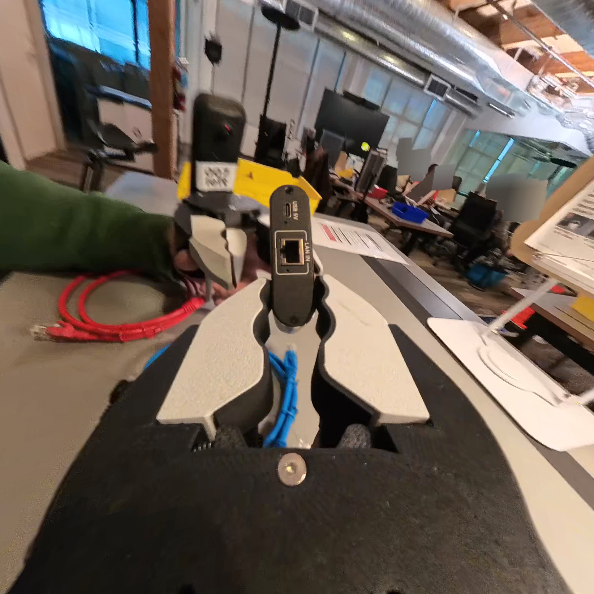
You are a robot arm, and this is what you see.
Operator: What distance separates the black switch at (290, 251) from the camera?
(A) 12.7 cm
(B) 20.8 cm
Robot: (A) 12.7 cm
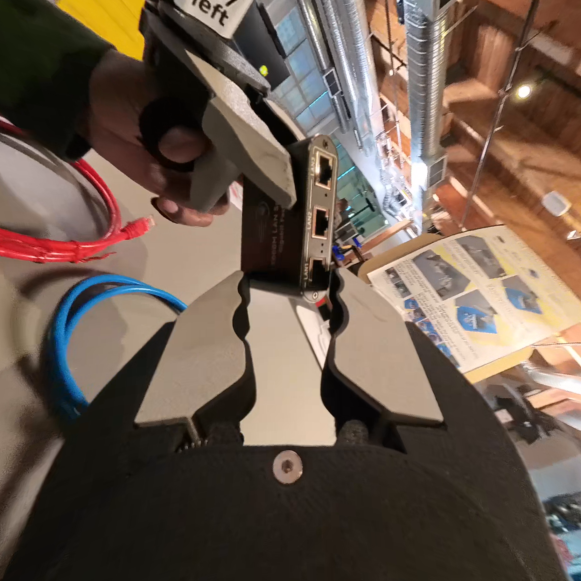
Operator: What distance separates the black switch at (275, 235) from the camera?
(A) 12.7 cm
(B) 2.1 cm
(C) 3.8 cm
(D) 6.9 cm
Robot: (A) 12.7 cm
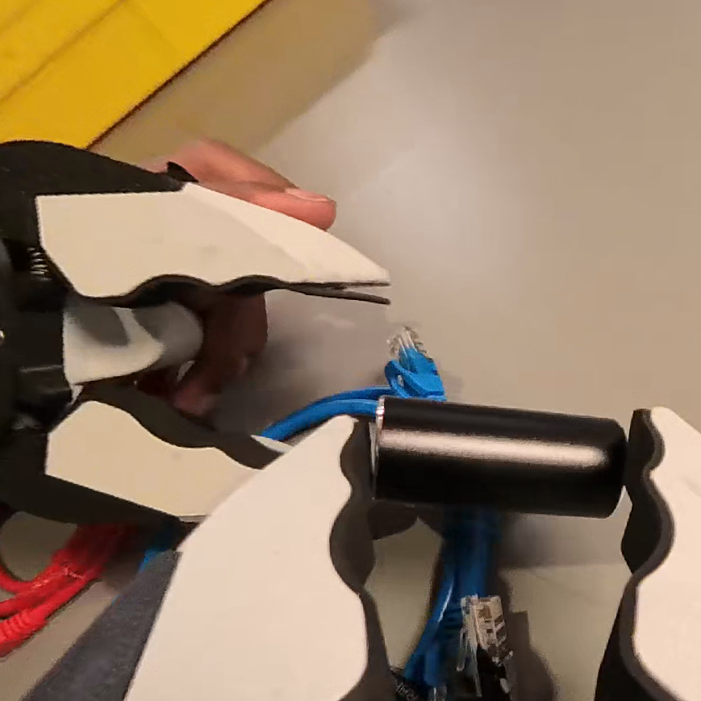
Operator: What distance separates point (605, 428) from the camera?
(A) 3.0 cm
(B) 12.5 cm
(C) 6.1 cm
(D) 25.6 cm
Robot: (B) 12.5 cm
